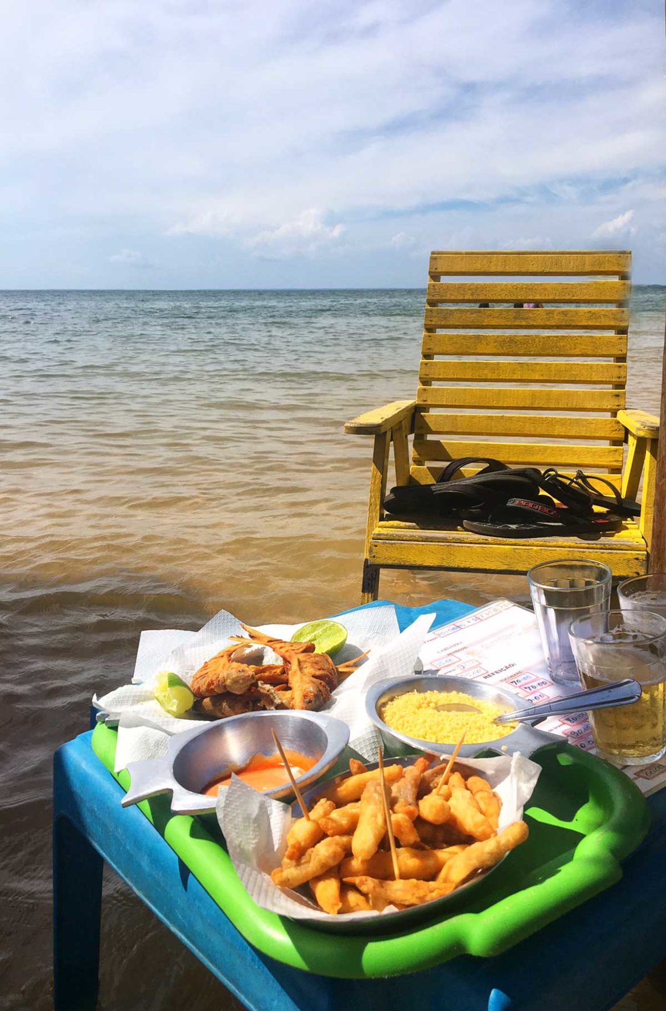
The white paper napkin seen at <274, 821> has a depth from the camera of 33 inches.
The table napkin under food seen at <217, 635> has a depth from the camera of 48 inches.
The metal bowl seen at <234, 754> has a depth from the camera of 38 inches.
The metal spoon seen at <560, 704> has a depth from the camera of 37 inches.
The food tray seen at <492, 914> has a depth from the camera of 30 inches.
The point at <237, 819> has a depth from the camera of 32 inches.
